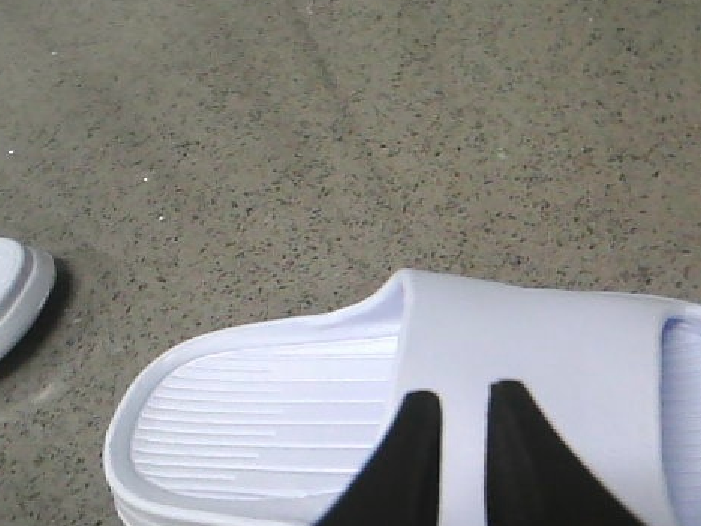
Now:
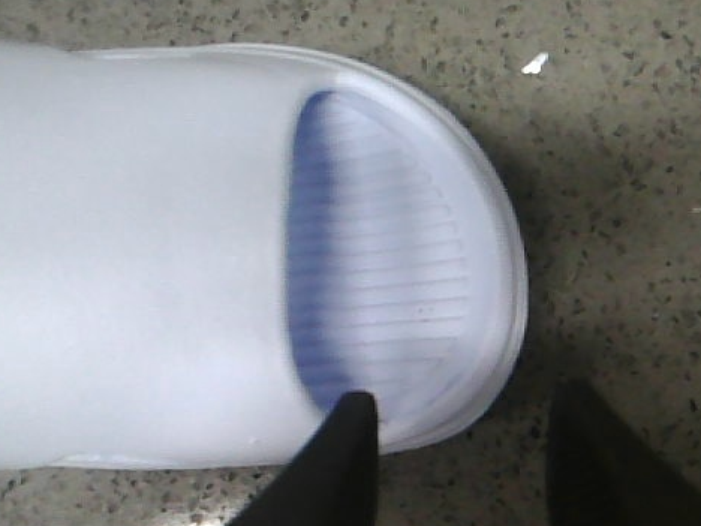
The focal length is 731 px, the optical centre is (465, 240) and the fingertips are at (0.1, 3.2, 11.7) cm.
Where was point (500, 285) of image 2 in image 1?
out of view
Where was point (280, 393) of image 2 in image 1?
[659, 513]
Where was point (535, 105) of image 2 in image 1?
out of view
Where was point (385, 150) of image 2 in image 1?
out of view
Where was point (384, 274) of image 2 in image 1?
out of view
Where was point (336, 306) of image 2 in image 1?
[688, 485]
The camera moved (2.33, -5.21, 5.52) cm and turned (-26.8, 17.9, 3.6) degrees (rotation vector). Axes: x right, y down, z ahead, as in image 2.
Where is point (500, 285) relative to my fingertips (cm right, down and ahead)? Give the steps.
In image 1: out of view, so can't triangulate
Depth ≈ 15.4 cm
Right of the camera = (x - centre x) * depth / focal length = (500 - 465) * 15.4 / 731 = 0.7 cm
Down from the camera = (y - centre y) * depth / focal length = (285 - 240) * 15.4 / 731 = 0.9 cm
From the fingertips = (right, down, depth) - fingertips = (0.7, 0.9, 15.4) - (0.1, 3.2, 11.7) = (0.6, -2.3, 3.7) cm
Would closing now pinch that exact spot? no
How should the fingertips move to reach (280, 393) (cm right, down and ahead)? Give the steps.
In image 1: (659, 513)
Lens distortion: small
Without the rotation = (659, 513) rotated by (26.8, -17.9, -3.6) degrees = (423, 149)
Disparity in y = 149 - 393 = -244 px
Pixels from centre = 149 - 240 = -91 px
Depth = (focal length * move down - pixels from centre * move ahead) / disparity = (731 * (-5.21) - (-91) * 5.52) / (-244) = (-3808.51 - (-502.32)) / (-244) = -3306.19 / (-244) = 13.5 cm
Right of the camera = (x - centre x) * depth / focal length = (280 - 465) * 13.5 / 731 = -3.4 cm
Down from the camera = (y - centre y) * depth / focal length = (393 - 240) * 13.5 / 731 = 2.8 cm
From the fingertips = (right, down, depth) - fingertips = (-3.4, 2.8, 13.5) - (0.1, 3.2, 11.7) = (-3.5, -0.4, 1.8) cm
Would closing now pinch that exact spot? no
